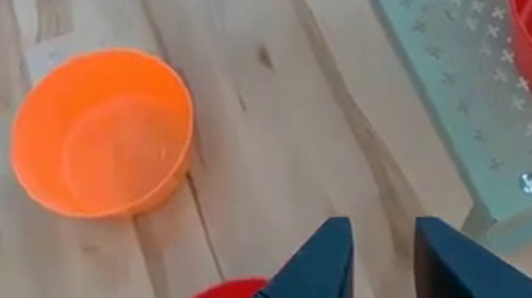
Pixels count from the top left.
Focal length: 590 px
<question>Is the orange bowl located at <101, 131> too wide to be grasped by fingers that can open only to 30 centimetres?
(A) Yes
(B) No</question>
<answer>B</answer>
<question>Which way should someone move the orange bowl located at <101, 131> so it appears centred left-to-right in the photo, with the camera unchanged?
(A) right
(B) left</question>
<answer>A</answer>
